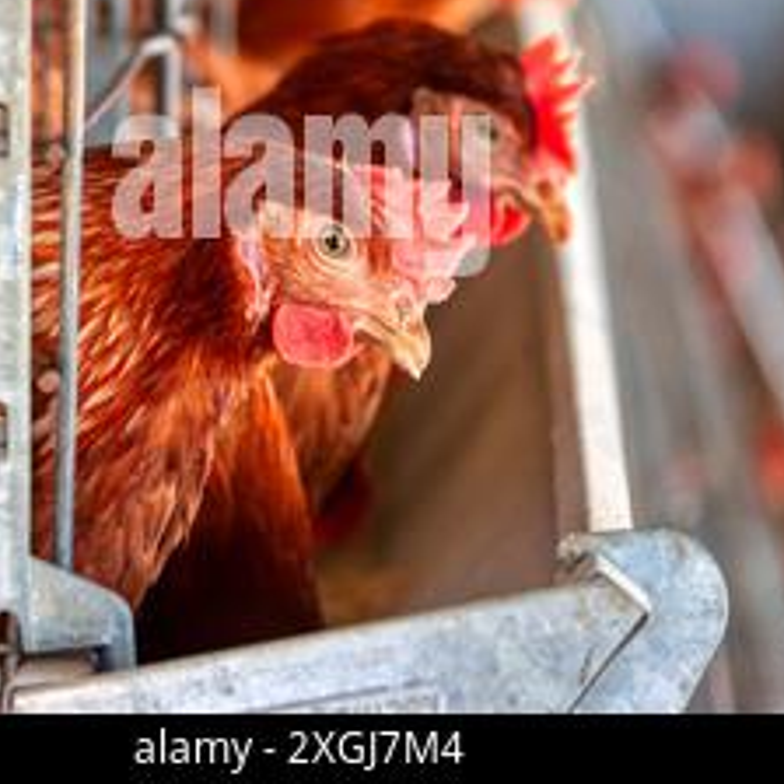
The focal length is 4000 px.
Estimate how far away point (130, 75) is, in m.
1.943
